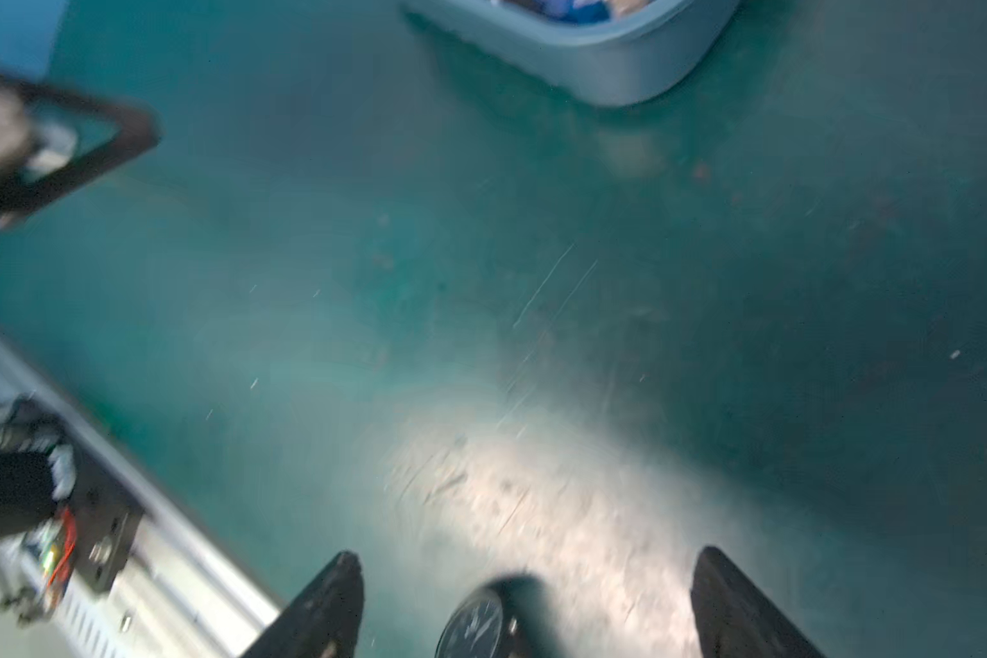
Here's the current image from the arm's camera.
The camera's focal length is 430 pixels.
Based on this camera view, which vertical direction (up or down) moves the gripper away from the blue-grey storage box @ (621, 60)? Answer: Down
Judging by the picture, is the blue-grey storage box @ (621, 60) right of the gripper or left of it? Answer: Right
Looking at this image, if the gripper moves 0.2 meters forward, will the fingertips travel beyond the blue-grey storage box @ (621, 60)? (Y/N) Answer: Y
